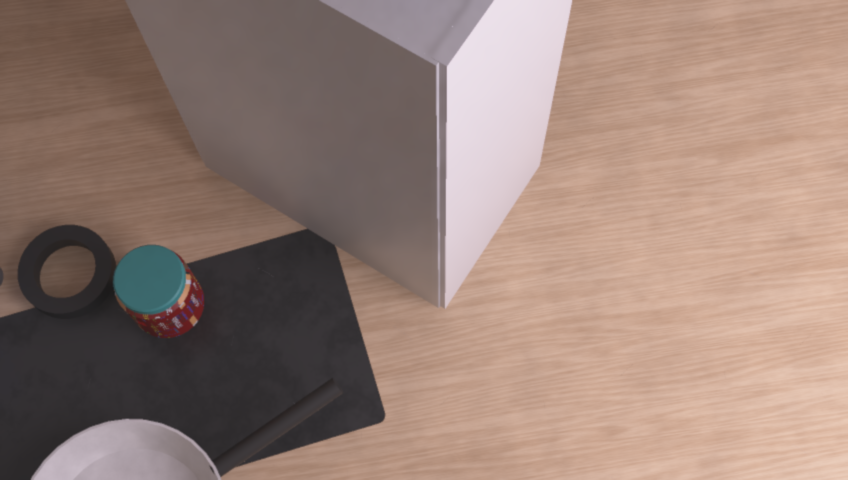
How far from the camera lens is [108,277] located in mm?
1399

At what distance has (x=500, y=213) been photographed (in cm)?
139.4

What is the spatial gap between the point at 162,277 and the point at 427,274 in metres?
0.304

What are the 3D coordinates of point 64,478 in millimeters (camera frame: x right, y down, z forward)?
(-418, 277, 1326)

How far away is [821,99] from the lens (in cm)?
149.5

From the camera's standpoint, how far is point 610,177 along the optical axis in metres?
1.462

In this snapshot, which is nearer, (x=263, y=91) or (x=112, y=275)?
(x=263, y=91)

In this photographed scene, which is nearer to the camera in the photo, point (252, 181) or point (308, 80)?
point (308, 80)

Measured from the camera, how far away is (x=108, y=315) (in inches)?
55.42

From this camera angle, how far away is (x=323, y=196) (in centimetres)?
128.1

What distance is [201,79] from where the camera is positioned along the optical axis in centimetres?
117.6

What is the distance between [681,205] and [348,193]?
0.468 m

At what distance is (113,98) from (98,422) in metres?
0.433

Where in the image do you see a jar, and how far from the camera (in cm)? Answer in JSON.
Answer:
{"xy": [158, 291], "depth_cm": 130.4}

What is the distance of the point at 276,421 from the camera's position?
1298 millimetres

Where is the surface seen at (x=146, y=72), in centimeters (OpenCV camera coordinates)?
(-37.1, -22.4, 152.4)

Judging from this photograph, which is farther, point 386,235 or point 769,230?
point 769,230

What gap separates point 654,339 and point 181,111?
62.6 cm
